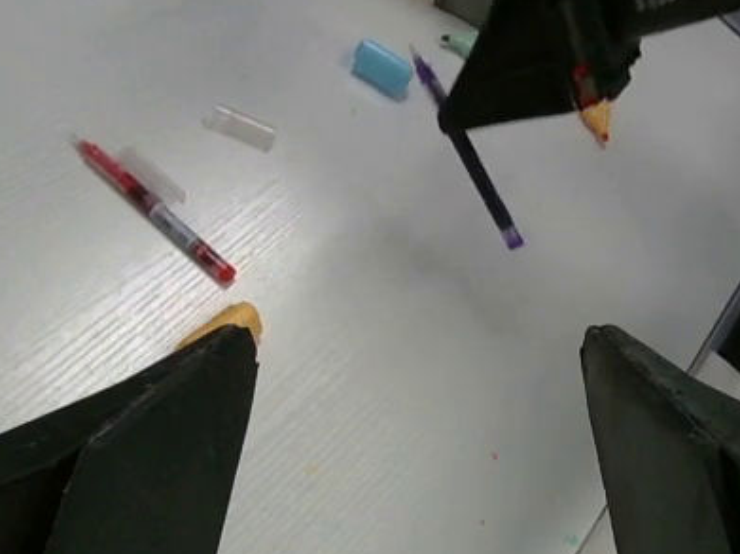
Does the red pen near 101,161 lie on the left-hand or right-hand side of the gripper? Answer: Left
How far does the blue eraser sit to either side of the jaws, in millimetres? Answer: Left: 39 millimeters
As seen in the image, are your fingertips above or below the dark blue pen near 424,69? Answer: Below
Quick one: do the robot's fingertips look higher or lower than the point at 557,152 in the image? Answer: Lower
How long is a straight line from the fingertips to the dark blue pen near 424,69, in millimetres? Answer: 415 millimeters
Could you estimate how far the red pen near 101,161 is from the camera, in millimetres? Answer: 412 millimeters
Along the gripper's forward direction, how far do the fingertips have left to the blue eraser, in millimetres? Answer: 340 millimeters
